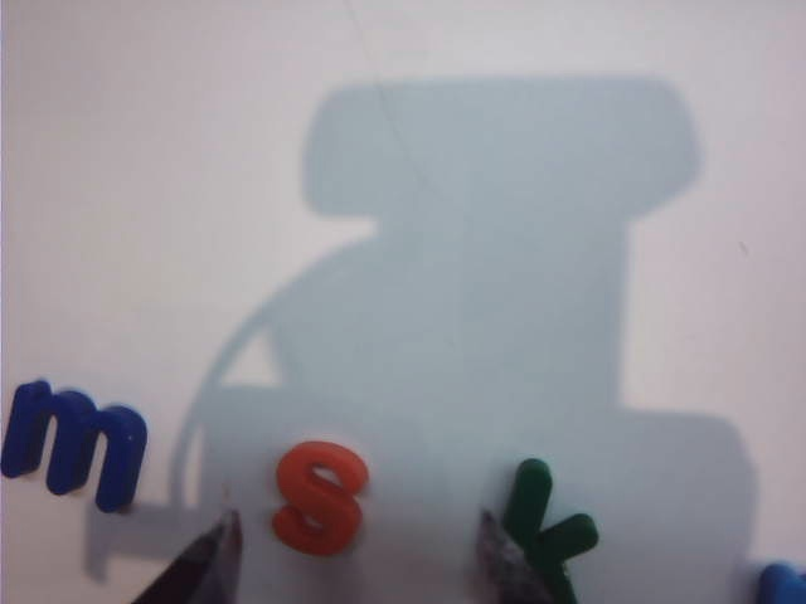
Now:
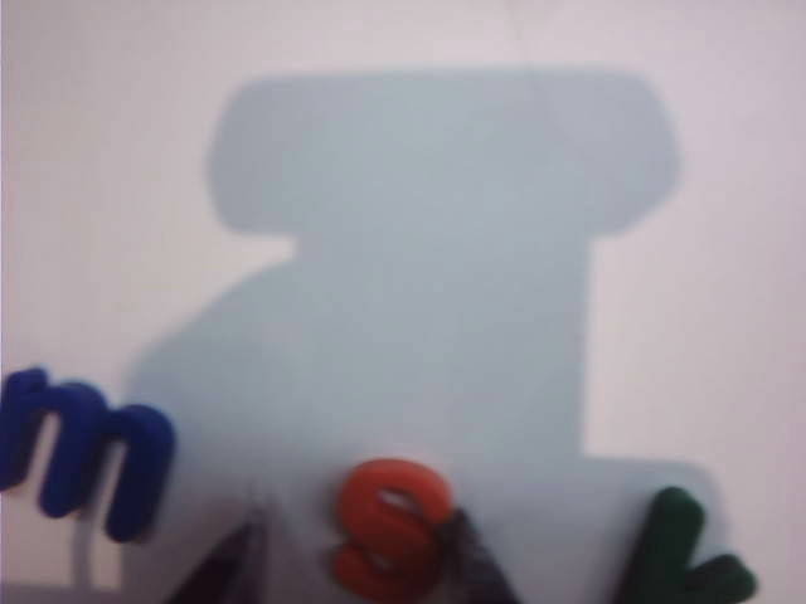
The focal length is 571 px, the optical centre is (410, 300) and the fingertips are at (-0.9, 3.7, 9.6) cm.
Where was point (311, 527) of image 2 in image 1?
[256, 494]
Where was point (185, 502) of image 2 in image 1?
[156, 481]
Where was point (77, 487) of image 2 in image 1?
[77, 473]
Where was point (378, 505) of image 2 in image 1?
[309, 478]
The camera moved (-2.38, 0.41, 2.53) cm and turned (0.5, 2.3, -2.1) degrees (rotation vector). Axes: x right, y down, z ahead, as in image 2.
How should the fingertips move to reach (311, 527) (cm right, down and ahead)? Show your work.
In image 1: (256, 494)
Lens distortion: small
With the camera's turn undone = (256, 494) rotated by (-0.5, -2.3, 2.1) degrees = (223, 496)
Disparity in x = 223 - 311 = -88 px
Pixels from centre = 223 - 410 = -187 px
Depth = (focal length · move right - pixels from centre · move ahead) / disparity = (571 · (-2.38) - (-187) · 2.53) / (-88) = (-1358.98 - (-473.11)) / (-88) = -885.87 / (-88) = 10.1 cm
Right of the camera = (x - centre x) · depth / focal length = (311 - 410) · 10.1 / 571 = -1.8 cm
Down from the camera = (y - centre y) · depth / focal length = (527 - 300) · 10.1 / 571 = 4.0 cm
Offset = (right, down, depth) - fingertips = (-1.8, 4.0, 10.1) - (-0.9, 3.7, 9.6) = (-0.9, 0.3, 0.5) cm
Is that point where the fingertips would close? yes
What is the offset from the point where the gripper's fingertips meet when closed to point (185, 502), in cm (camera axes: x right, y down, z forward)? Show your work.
In image 1: (156, 481)
Lens distortion: small
With the camera's turn undone = (156, 481) rotated by (-0.5, -2.3, 2.1) degrees = (121, 480)
Disparity in x = 121 - 185 = -64 px
Pixels from centre = 121 - 410 = -289 px
Depth = (focal length · move right - pixels from centre · move ahead) / disparity = (571 · (-2.38) - (-289) · 2.53) / (-64) = (-1358.98 - (-731.17)) / (-64) = -627.81 / (-64) = 9.8 cm
Right of the camera = (x - centre x) · depth / focal length = (185 - 410) · 9.8 / 571 = -3.9 cm
Down from the camera = (y - centre y) · depth / focal length = (502 - 300) · 9.8 / 571 = 3.5 cm
Offset = (right, down, depth) - fingertips = (-3.9, 3.5, 9.8) - (-0.9, 3.7, 9.6) = (-3.0, -0.2, 0.2) cm
Is that point where the fingertips would close? maybe
